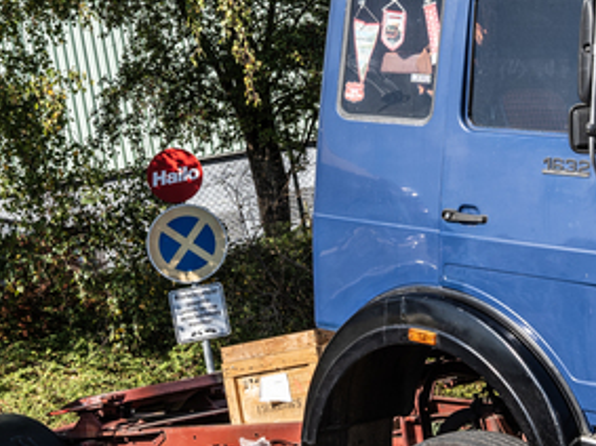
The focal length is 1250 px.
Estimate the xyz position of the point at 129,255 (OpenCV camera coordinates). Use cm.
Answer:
(-162, 32, 1233)

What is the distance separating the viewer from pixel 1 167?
11363mm

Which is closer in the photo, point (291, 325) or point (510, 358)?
point (510, 358)

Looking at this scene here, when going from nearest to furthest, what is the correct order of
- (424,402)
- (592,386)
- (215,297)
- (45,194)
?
1. (592,386)
2. (424,402)
3. (215,297)
4. (45,194)

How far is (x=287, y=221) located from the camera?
1337 cm

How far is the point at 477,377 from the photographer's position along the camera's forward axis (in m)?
5.31

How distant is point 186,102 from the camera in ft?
44.1

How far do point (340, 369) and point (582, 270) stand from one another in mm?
1221

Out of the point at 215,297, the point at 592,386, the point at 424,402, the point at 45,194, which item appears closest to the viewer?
the point at 592,386

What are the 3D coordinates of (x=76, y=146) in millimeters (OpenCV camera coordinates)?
(-2042, -707, 11998)

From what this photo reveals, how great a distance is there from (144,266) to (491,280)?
314 inches

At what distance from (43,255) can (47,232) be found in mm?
241

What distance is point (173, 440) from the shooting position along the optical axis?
6.29m

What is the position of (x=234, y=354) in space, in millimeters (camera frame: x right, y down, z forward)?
(-302, 635, 6053)

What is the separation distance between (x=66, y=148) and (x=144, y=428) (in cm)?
596

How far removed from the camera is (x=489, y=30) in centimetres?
486

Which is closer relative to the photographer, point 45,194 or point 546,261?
point 546,261

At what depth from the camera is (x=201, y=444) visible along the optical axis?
20.1ft

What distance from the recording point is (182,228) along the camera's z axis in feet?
29.5

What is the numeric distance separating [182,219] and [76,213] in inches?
130

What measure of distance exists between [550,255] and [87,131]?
1159 cm

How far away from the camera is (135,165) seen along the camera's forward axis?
42.5 ft

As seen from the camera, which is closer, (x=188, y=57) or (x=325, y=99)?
(x=325, y=99)
